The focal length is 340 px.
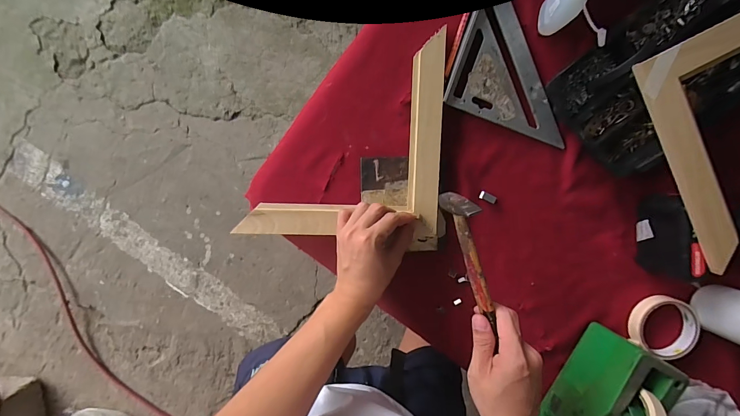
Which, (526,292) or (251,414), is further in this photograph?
(526,292)

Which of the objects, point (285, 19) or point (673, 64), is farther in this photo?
point (285, 19)

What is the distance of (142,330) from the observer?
1.230m

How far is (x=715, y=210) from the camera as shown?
402 millimetres

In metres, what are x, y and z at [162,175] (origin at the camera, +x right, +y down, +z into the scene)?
(-0.700, -0.109, 1.156)

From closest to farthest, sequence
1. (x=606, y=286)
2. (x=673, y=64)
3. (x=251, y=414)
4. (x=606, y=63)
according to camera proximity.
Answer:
(x=251, y=414), (x=673, y=64), (x=606, y=63), (x=606, y=286)

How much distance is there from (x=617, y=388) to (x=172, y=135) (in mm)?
1303

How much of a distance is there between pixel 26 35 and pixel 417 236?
151.3 centimetres

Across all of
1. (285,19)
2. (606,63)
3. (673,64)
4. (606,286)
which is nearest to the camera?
(673,64)

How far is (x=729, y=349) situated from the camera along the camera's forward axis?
1.639 feet

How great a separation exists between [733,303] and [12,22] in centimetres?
195.7

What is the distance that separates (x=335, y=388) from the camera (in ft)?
1.395

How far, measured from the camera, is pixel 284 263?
48.04 inches

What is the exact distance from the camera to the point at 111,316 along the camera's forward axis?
1242 millimetres

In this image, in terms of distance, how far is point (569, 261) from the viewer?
0.493m

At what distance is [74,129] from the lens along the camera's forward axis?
1.172 metres

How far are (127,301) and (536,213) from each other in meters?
1.367

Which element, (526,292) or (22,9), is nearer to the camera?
(526,292)

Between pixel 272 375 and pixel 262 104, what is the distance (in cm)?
102.1

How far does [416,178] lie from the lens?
449 mm

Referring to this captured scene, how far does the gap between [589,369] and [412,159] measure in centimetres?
36.5

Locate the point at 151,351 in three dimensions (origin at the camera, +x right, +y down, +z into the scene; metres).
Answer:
(-0.789, 0.518, 1.242)

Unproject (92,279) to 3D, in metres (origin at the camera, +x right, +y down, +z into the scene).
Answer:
(-0.976, 0.252, 1.207)
